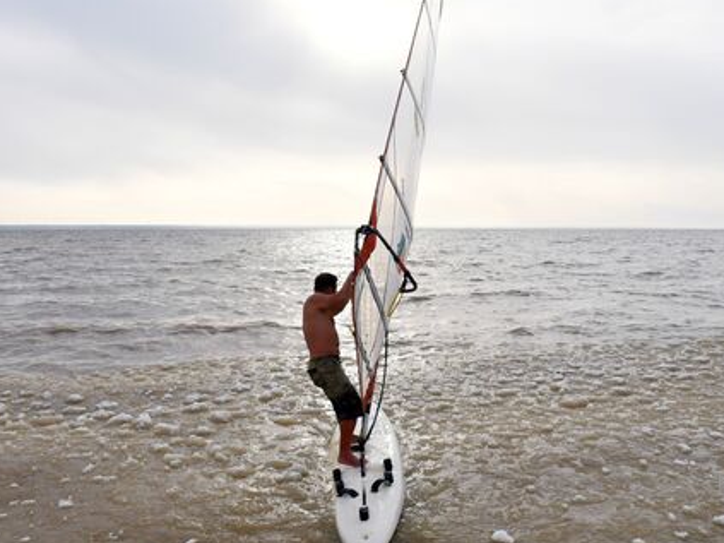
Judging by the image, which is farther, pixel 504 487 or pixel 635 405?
pixel 635 405

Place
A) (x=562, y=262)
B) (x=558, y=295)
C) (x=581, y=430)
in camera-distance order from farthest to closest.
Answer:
(x=562, y=262)
(x=558, y=295)
(x=581, y=430)

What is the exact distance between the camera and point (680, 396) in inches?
463

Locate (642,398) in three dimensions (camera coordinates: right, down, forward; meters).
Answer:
(5.10, 2.30, 11.71)

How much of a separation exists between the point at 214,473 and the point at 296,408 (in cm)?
312

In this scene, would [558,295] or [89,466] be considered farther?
[558,295]

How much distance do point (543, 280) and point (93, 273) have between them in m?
27.8

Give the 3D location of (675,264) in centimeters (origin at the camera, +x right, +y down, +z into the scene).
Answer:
(2353, -52, 4813)

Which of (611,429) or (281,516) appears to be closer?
(281,516)

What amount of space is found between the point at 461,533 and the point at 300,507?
1.88 meters

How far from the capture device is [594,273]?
4056cm

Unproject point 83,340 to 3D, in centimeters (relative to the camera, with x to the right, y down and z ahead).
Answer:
(-778, 191, 1834)

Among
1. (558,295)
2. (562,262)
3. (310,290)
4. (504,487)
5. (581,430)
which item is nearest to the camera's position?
(504,487)

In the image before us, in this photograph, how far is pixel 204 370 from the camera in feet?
48.5

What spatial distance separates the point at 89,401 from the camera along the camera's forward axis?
480 inches

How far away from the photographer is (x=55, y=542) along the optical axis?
6790 millimetres

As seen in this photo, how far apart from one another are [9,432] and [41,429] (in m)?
0.46

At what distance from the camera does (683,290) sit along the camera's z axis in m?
29.4

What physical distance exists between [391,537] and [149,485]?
3.43 metres

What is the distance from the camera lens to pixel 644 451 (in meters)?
9.04

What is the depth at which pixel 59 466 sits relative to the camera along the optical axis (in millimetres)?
8911

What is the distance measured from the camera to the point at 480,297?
93.3 feet

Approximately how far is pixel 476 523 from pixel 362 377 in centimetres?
202
